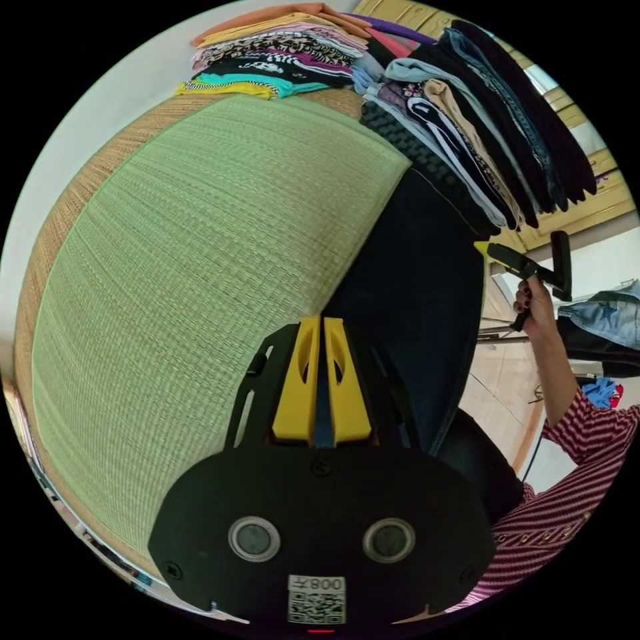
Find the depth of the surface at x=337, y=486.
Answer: 4.2 cm
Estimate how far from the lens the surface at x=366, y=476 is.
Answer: 4.4 cm
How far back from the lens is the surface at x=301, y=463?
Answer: 4.8 cm
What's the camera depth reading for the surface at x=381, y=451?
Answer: 5.0 cm
